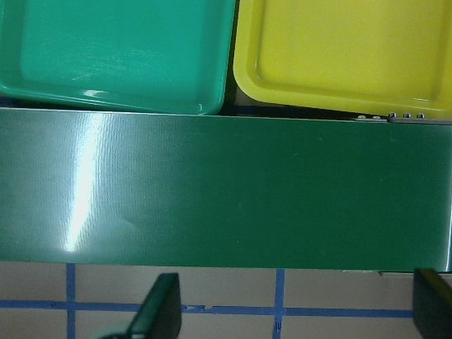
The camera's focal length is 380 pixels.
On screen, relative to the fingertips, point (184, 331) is lower.
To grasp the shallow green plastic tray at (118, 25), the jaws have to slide left.
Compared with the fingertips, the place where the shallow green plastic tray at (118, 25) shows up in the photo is higher.
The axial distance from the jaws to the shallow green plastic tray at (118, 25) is 28.3 centimeters.
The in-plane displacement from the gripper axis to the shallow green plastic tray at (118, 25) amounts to 17.6 centimeters to the left and 15.5 centimeters up.
